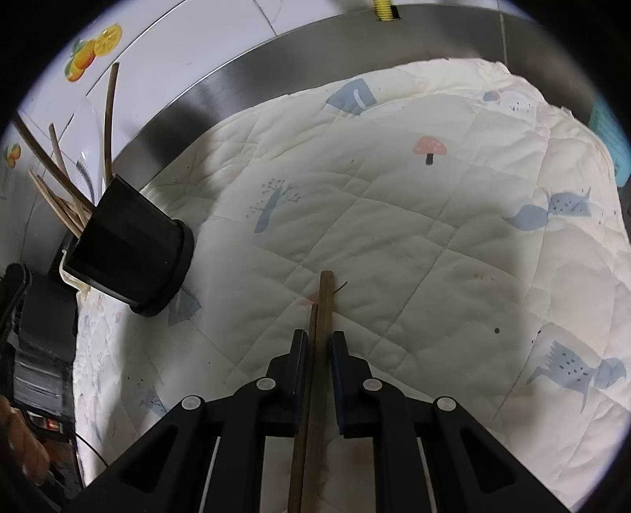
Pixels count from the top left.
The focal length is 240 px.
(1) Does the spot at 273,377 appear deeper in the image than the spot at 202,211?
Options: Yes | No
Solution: No
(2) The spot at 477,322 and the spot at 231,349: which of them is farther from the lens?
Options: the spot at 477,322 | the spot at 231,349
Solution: the spot at 231,349
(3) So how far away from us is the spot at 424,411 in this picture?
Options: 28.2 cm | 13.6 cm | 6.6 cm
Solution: 6.6 cm
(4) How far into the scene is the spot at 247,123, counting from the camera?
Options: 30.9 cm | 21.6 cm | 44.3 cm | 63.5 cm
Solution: 21.6 cm
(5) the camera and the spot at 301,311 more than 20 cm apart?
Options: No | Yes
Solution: No
